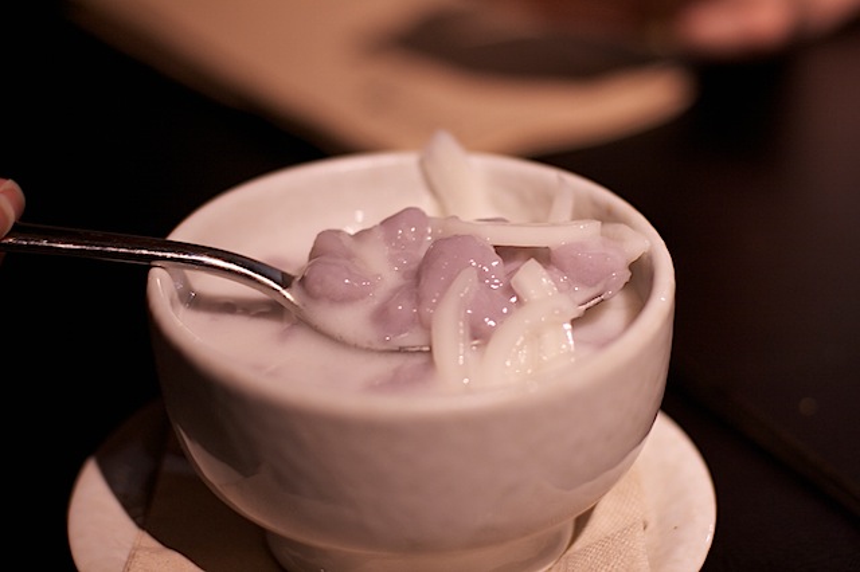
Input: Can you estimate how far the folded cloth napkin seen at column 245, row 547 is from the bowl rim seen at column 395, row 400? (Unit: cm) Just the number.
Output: 7.8
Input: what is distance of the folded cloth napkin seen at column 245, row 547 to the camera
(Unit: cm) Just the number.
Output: 37.8
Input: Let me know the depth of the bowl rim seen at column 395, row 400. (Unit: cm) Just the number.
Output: 32.0
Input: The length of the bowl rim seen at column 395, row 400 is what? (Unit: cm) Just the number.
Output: 10.9
